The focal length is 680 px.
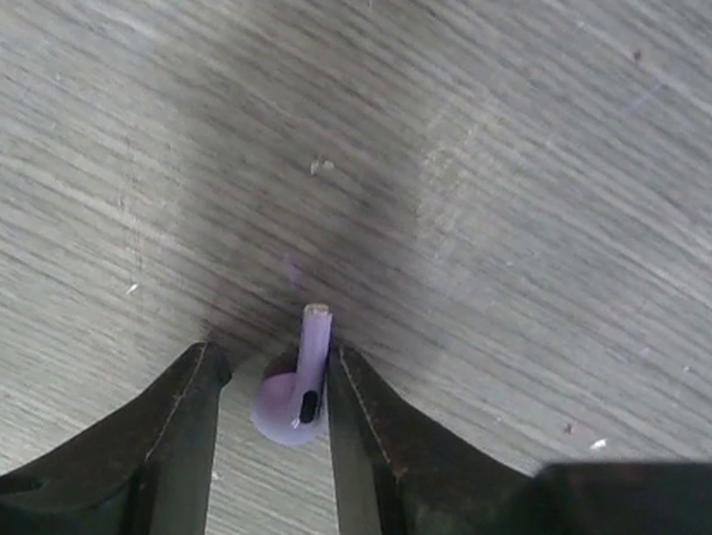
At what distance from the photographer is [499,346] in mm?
151

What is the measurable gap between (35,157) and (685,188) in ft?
0.42

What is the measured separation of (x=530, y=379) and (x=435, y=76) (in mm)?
71

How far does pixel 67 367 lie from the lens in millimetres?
147

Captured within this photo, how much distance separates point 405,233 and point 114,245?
6.0cm

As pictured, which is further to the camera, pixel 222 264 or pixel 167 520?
pixel 222 264

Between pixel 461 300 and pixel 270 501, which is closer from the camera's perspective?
pixel 461 300

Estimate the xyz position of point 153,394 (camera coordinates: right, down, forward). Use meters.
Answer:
(-0.033, 0.021, 0.106)

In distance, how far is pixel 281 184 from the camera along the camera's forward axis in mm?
133

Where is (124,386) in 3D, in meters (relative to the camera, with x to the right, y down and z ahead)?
(-0.053, 0.027, 0.150)

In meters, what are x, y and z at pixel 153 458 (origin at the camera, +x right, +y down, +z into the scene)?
(-0.025, 0.023, 0.080)

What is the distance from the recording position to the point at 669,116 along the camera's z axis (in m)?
0.13

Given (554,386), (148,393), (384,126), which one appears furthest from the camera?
(554,386)

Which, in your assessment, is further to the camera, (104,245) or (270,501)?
(270,501)

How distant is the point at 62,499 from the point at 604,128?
0.373ft

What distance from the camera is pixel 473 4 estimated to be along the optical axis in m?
0.12

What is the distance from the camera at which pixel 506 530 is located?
0.139ft

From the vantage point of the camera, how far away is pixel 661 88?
130 millimetres

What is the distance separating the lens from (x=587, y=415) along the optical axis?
6.31 inches

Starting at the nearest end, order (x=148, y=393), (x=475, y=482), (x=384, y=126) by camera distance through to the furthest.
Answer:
(x=475, y=482) < (x=148, y=393) < (x=384, y=126)

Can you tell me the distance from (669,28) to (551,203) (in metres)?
0.04

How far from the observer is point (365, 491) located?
0.08 metres

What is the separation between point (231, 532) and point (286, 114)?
10.8cm
